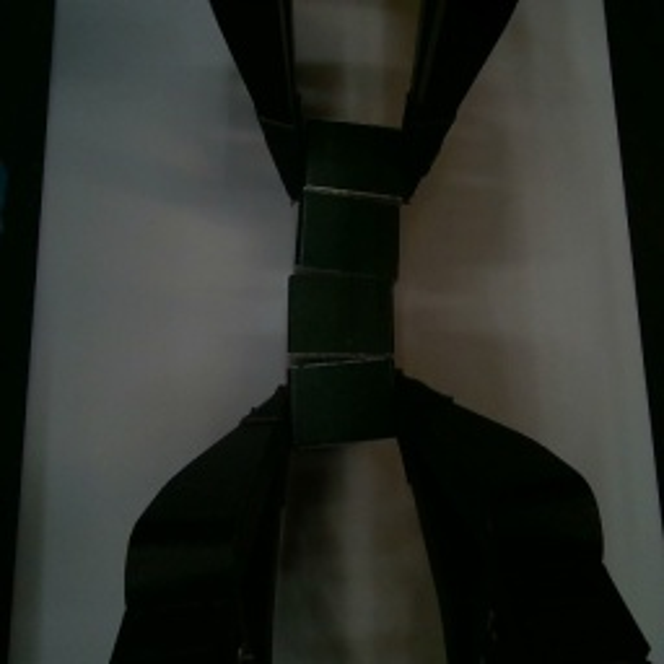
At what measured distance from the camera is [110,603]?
144 mm

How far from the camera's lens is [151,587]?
0.226ft

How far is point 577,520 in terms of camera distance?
0.072m

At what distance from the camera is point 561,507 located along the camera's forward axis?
0.073 meters

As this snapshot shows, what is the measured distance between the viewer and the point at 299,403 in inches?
5.12

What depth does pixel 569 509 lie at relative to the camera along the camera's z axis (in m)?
0.073

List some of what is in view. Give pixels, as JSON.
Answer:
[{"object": "roll", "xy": [343, 263]}]
